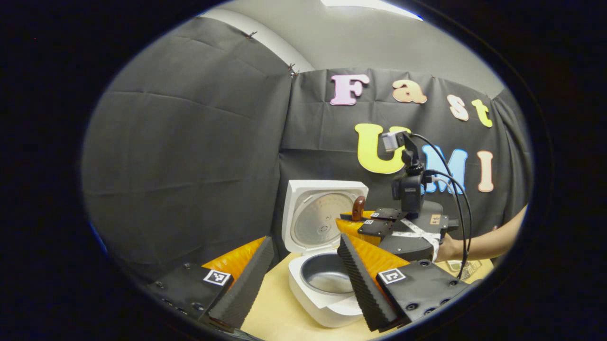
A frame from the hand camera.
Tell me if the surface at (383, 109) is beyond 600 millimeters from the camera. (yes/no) Yes
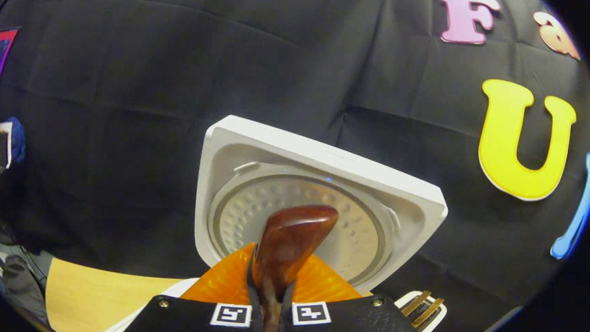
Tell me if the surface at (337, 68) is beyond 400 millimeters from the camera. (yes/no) Yes
